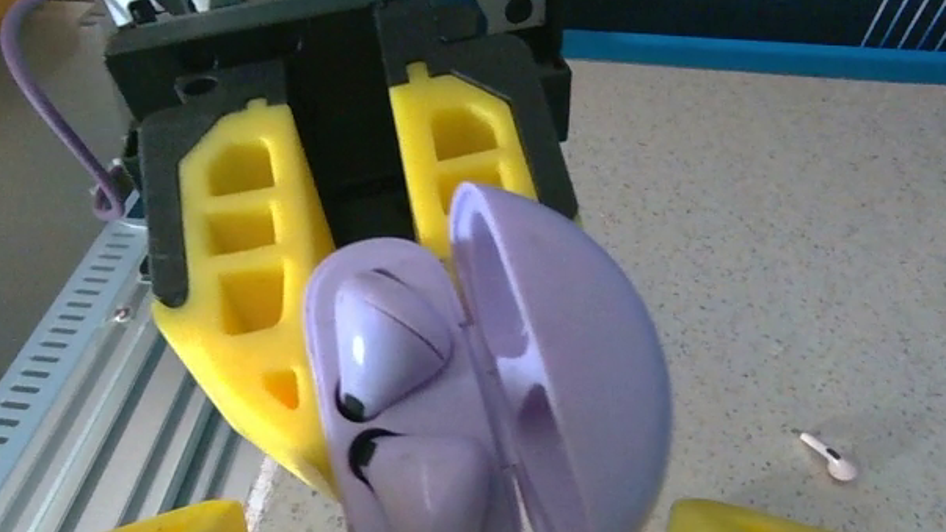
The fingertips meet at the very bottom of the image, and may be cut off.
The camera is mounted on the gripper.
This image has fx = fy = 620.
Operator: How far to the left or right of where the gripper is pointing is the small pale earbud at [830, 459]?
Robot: I'd say 20.3 cm to the right.
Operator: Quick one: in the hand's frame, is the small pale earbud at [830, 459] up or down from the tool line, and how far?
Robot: Go 14.6 cm down.
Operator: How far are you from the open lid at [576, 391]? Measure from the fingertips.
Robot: Something like 4.2 cm.
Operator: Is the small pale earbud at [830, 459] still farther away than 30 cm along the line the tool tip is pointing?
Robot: no
